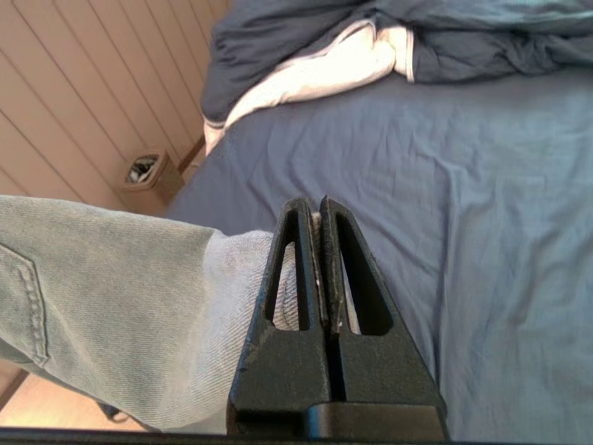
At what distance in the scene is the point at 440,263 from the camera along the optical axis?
2.216 ft

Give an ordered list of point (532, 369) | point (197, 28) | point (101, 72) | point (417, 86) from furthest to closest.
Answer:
point (197, 28)
point (101, 72)
point (417, 86)
point (532, 369)

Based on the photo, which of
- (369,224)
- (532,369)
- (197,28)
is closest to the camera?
(532,369)

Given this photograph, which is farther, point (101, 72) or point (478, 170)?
point (101, 72)

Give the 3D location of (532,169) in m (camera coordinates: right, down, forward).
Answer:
(0.445, -0.100, 0.764)

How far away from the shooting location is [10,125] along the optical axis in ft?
4.056

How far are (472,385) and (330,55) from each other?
83.6 cm

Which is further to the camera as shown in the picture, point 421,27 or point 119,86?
point 119,86

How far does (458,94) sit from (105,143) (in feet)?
4.302

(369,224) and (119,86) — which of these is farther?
(119,86)

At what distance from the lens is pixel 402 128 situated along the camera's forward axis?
91.9cm

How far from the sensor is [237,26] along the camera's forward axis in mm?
1071

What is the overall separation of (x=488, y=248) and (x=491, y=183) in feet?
0.510

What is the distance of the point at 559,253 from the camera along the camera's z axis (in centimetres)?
64.1

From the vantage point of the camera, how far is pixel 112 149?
5.260 feet

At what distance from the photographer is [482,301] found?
616 millimetres

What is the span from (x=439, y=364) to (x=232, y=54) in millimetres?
933

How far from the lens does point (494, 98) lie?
915 millimetres

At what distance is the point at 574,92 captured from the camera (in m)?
0.867

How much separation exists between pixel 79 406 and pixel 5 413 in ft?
1.047

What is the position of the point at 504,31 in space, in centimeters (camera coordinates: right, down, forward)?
(48.3, -44.3, 93.5)

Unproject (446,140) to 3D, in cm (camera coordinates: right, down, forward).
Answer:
(32.2, -17.7, 86.6)

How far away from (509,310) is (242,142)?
69.5 cm
